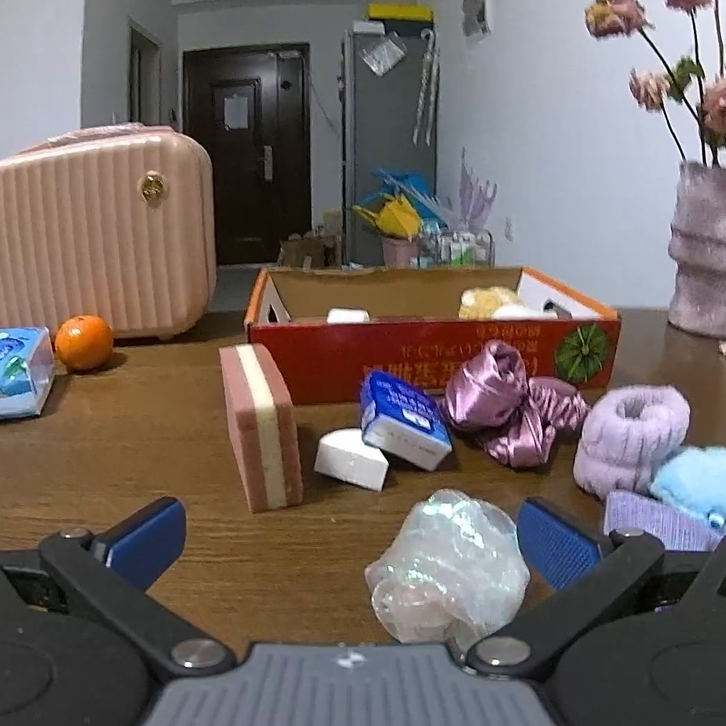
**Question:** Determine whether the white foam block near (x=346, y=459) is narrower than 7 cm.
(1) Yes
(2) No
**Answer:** (1)

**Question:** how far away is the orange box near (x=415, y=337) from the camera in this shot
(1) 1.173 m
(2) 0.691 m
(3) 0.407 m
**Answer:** (3)

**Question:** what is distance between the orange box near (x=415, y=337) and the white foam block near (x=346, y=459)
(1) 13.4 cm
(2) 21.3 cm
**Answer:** (1)

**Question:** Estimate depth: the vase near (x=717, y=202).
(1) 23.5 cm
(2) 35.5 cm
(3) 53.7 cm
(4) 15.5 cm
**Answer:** (3)

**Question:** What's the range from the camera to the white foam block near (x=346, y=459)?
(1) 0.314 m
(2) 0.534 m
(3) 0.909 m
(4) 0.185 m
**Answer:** (1)

